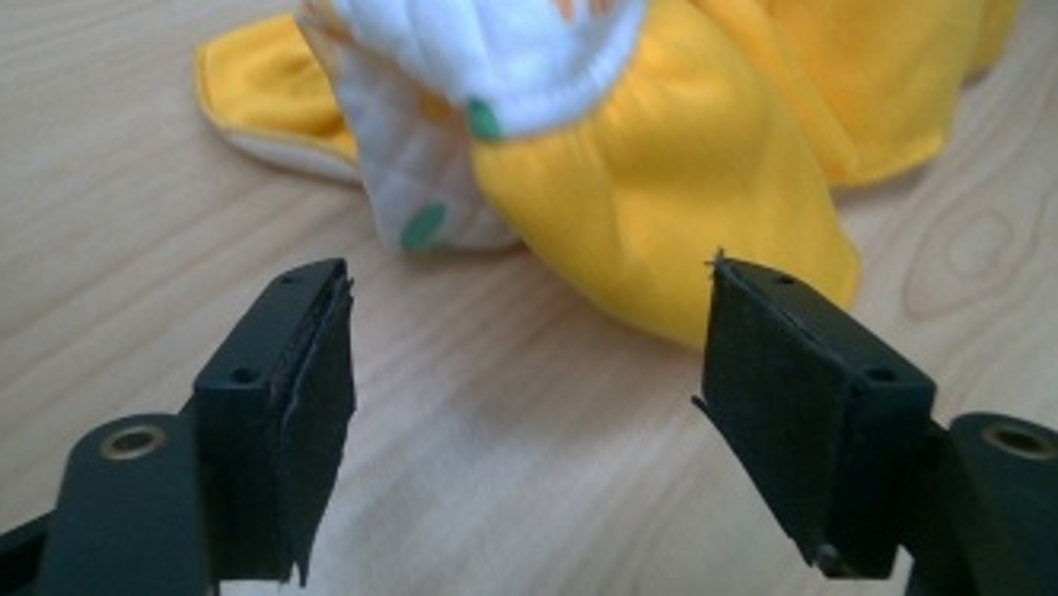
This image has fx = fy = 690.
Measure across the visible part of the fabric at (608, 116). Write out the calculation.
Real span ≈ 19.1 cm
Edges: (211, 116), (951, 116)
Span in pixels = 951 − 211 = 740 px
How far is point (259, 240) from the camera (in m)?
0.17
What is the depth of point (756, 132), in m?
0.13
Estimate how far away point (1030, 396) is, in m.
0.16
